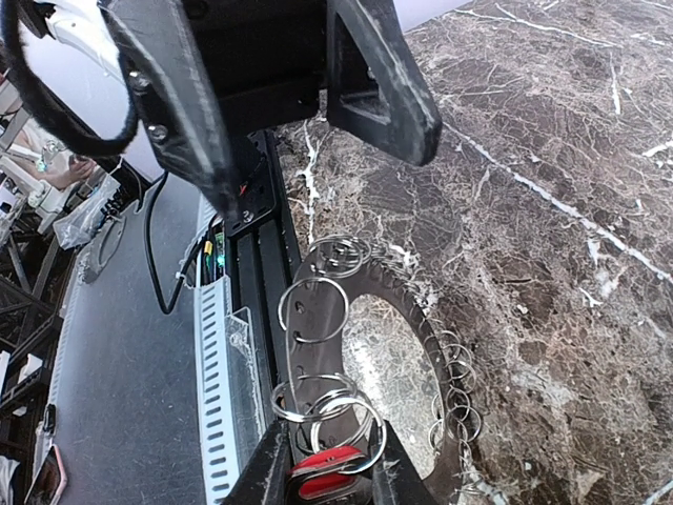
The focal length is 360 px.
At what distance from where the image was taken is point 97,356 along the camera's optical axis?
0.412 m

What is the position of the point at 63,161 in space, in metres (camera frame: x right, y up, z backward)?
(-0.814, 0.285, -0.887)

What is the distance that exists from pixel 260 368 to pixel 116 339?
0.846 feet

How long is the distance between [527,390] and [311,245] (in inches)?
8.42

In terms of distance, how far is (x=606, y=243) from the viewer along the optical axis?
0.190 m

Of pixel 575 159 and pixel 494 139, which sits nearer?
pixel 575 159

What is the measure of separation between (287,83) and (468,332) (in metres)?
0.177

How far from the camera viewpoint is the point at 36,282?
8.490 feet

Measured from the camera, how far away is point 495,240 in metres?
0.237

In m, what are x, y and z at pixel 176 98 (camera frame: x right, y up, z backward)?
(-0.035, 0.036, -0.073)

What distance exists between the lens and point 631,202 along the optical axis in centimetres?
19.1

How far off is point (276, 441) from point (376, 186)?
279 mm

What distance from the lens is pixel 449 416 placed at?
0.188 meters

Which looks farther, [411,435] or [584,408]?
[411,435]

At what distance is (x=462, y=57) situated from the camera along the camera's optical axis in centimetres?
38.0

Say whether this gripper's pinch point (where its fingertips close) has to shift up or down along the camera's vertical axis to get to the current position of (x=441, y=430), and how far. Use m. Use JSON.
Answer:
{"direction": "down", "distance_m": 0.051}

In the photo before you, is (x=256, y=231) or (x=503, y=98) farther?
(x=256, y=231)

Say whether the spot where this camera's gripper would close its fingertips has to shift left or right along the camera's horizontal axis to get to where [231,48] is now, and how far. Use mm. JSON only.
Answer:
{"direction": "left", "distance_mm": 35}

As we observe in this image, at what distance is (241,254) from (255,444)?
19.5 centimetres

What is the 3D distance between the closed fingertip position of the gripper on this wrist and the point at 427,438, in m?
0.124

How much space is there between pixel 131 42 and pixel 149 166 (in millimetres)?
625

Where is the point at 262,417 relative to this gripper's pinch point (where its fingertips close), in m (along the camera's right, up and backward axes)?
(-0.048, -0.070, -0.154)

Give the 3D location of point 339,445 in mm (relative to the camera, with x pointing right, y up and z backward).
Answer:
(3, -45, -77)

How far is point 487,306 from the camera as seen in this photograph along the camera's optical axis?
215 millimetres

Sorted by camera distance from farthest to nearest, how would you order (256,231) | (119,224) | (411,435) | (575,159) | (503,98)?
1. (119,224)
2. (256,231)
3. (503,98)
4. (575,159)
5. (411,435)

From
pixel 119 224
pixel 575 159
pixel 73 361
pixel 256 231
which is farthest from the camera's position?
pixel 119 224

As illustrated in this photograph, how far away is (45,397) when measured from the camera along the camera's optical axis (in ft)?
1.463
